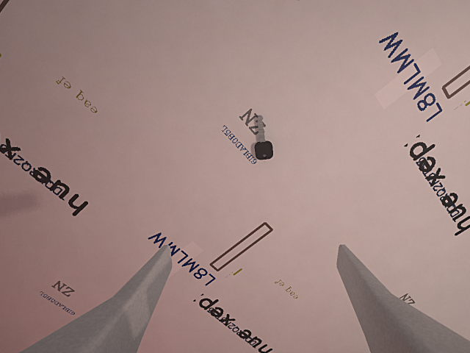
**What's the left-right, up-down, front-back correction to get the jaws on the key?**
Right 0.8 centimetres, then up 1.2 centimetres, then forward 17.0 centimetres

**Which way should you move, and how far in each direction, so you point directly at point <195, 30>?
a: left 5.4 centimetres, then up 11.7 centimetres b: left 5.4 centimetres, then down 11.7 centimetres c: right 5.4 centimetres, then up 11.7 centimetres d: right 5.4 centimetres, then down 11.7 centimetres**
a

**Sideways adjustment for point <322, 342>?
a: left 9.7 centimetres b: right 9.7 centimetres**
b

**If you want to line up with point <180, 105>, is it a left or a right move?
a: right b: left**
b

